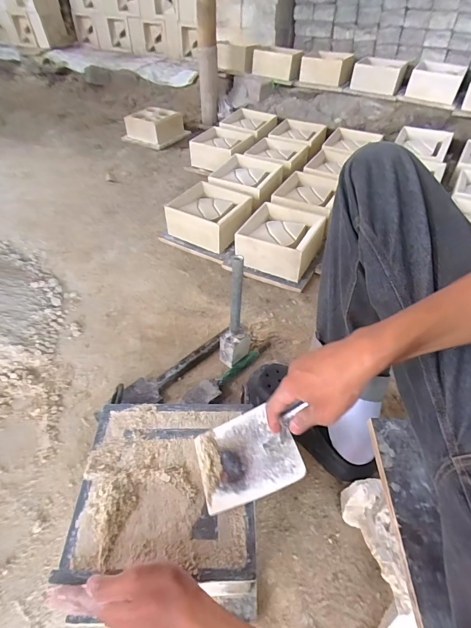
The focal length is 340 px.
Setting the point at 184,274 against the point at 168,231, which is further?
the point at 168,231

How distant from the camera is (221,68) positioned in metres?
1.75

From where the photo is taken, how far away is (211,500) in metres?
0.44

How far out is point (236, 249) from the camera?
3.172 feet

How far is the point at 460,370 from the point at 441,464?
10.0cm

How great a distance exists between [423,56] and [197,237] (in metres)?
1.55

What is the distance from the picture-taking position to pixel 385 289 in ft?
1.43

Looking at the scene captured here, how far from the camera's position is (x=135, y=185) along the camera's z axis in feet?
4.45

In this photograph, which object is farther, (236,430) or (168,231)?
(168,231)

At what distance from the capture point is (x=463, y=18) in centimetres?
158.9

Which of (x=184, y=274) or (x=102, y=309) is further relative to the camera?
(x=184, y=274)

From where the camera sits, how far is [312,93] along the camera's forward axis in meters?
1.77

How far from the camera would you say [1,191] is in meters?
1.25

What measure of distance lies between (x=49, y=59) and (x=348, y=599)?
272.0 cm

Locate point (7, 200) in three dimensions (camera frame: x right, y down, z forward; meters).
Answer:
(-0.804, -0.401, 1.212)

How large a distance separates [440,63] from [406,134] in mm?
556

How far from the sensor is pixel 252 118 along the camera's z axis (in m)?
1.65

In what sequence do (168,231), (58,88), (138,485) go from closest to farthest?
(138,485), (168,231), (58,88)

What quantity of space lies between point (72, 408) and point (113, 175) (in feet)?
3.44

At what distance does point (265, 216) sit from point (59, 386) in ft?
2.39

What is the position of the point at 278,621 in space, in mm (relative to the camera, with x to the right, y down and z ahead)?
(60, 425, 475)

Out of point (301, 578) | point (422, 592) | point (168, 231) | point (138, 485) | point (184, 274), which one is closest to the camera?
point (422, 592)

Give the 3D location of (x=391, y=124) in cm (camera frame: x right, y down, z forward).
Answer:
(73.0, -88.5, 160.5)
